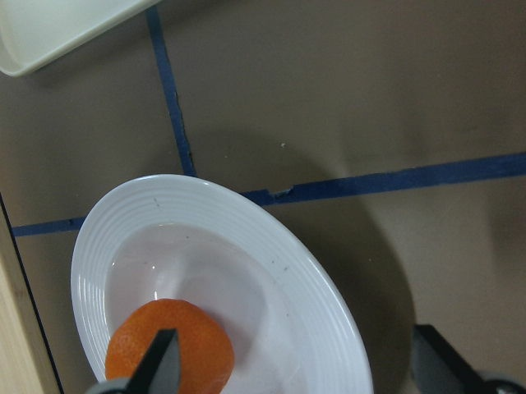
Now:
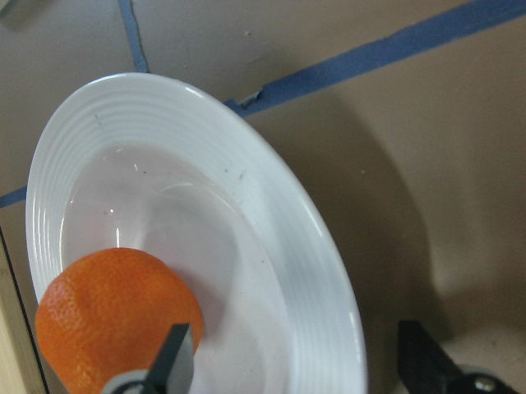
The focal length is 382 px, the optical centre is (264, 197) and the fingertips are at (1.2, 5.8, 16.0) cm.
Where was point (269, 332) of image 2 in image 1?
[289, 365]
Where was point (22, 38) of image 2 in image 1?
[57, 96]
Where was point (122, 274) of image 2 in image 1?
[178, 327]
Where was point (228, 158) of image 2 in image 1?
[275, 253]
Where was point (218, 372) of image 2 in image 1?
[242, 392]
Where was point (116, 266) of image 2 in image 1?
[171, 320]
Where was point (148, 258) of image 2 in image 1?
[192, 308]
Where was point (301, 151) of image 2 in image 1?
[323, 238]
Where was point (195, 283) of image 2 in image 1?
[225, 323]
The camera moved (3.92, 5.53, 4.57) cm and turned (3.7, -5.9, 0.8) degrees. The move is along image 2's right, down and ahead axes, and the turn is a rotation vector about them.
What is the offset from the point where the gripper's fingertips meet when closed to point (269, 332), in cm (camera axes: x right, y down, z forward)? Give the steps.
In image 1: (289, 365)
Lens distortion: small
Corrected for the turn = (289, 365) rotated by (-3.7, 5.9, -0.8) degrees = (333, 397)
Shift in y = 397 - 332 = 65 px
Pixels from centre = 397 - 197 = 200 px
Depth = (focal length * move down - pixels from centre * move ahead) / shift = (382 * 5.53 - 200 * 4.57) / 65 = (2112.46 - 914) / 65 = 1198.46 / 65 = 18.4 cm
Right of the camera = (x - centre x) * depth / focal length = (269 - 264) * 18.4 / 382 = 0.2 cm
Down from the camera = (y - centre y) * depth / focal length = (332 - 197) * 18.4 / 382 = 6.5 cm
Offset = (right, down, depth) - fingertips = (0.2, 6.5, 18.4) - (1.2, 5.8, 16.0) = (-1.0, 0.7, 2.4) cm
Between the fingers? no
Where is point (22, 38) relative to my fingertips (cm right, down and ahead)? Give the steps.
In image 1: (57, 96)
Lens distortion: small
Corrected for the turn = (57, 96) rotated by (-3.7, 5.9, -0.8) degrees = (107, 129)
Shift in y = 129 - 38 = 91 px
Pixels from centre = 129 - 197 = -68 px
Depth = (focal length * move down - pixels from centre * move ahead) / shift = (382 * 5.53 - (-68) * 4.57) / 91 = (2112.46 - (-310.76)) / 91 = 2423.22 / 91 = 26.6 cm
Right of the camera ≈ -17.0 cm
Down from the camera ≈ -11.1 cm
Offset = (right, down, depth) - fingertips = (-17.0, -11.1, 26.6) - (1.2, 5.8, 16.0) = (-18.2, -16.9, 10.6) cm
Between the fingers? no
